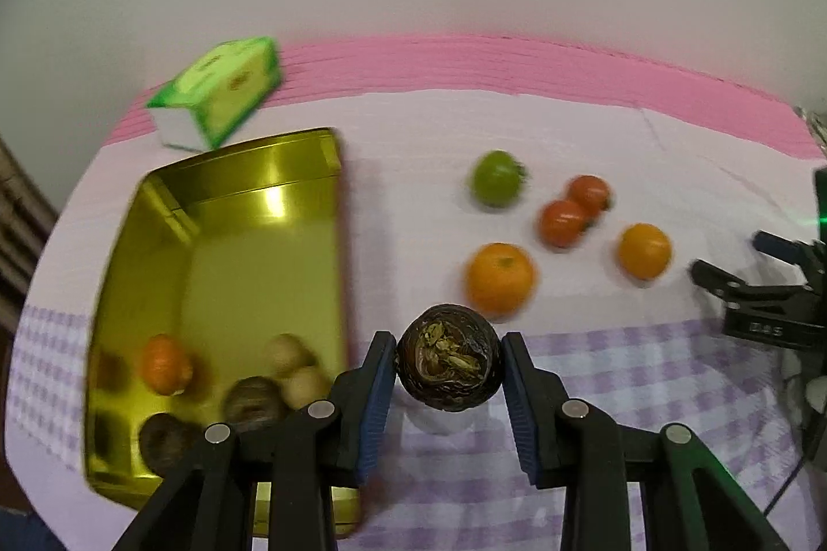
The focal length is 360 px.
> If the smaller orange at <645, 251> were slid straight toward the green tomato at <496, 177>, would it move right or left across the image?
left
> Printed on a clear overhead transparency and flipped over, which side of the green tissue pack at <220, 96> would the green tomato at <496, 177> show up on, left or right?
left
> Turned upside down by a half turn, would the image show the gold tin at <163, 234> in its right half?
yes
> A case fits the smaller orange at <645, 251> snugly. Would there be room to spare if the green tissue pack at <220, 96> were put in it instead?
no
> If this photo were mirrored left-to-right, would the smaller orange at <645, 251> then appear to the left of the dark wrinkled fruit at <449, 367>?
yes
